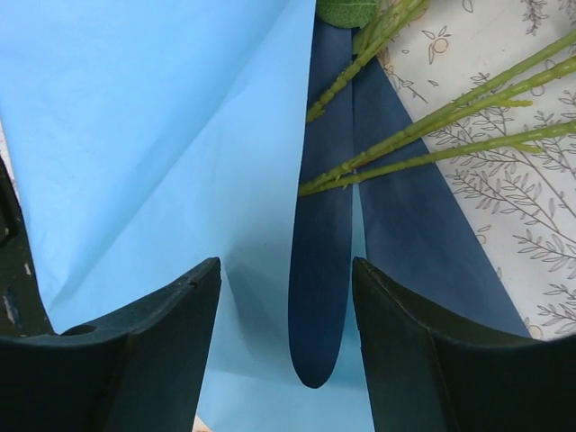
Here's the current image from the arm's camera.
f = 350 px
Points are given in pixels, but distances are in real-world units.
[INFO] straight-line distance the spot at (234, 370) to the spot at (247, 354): 1.9 centimeters
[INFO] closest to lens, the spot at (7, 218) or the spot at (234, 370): the spot at (234, 370)
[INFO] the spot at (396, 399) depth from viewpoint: 8.7 centimeters
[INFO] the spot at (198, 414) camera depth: 27.5 centimeters
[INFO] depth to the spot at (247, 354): 17.4 centimeters
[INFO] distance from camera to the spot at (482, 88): 18.3 centimeters
